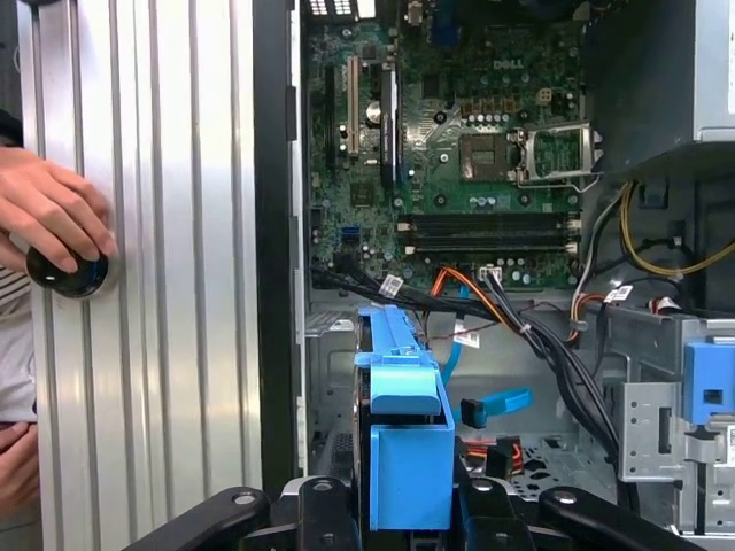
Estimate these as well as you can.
Seen from the camera, the round black knob at column 69, row 279 lies further off than the surface at column 267, row 426 by about 0.14 m.
When the surface at column 706, row 24 and the surface at column 161, row 325 are compared by distance to the camera, the closer is the surface at column 706, row 24.
With the surface at column 264, row 390 set to zero depth, the surface at column 41, row 76 sits at 0.18 m.
The photo places the surface at column 530, row 262 at a depth of 0.40 m.
